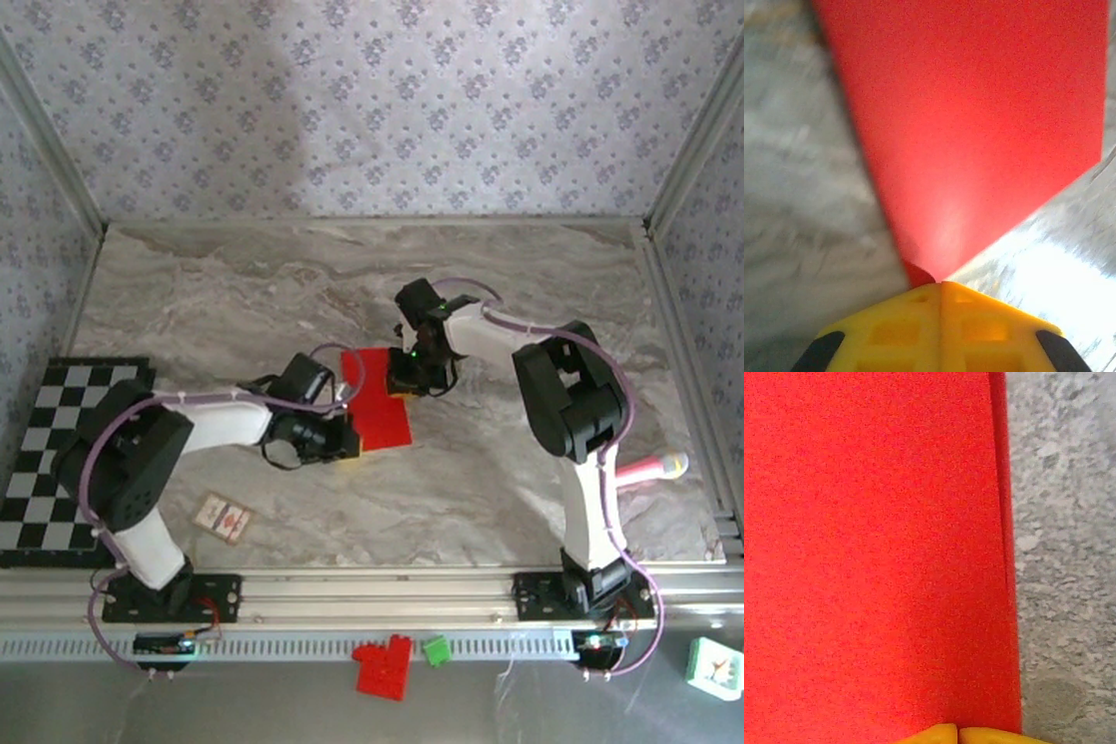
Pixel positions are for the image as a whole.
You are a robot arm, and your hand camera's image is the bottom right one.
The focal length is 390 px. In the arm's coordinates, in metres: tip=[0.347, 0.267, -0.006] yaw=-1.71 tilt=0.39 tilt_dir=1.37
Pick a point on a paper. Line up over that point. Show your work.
Paper: pixel (848, 551)
Spot straight below the gripper: (973, 739)
Error right in the image ≈ -0.025 m
Error up in the image ≈ 0.046 m
Image right, in the arm's axes = (cos(yaw), sin(yaw)) = (cos(-1.71), sin(-1.71)) = (-0.139, -0.990)
Image up, in the arm's axes = (-sin(yaw), cos(yaw)) = (0.990, -0.139)
Move = error right × image right + error up × image up = -0.025 × (-0.139, -0.990) + 0.046 × (0.990, -0.139) = (0.049, 0.018) m
New position = tip + move = (0.347, 0.267) + (0.049, 0.018) = (0.396, 0.285) m
Distance to move = √(0.049² + 0.018²) = 0.052 m
Already lined up (within 0.02 m)? 0.052 ≥ 0.02, so no
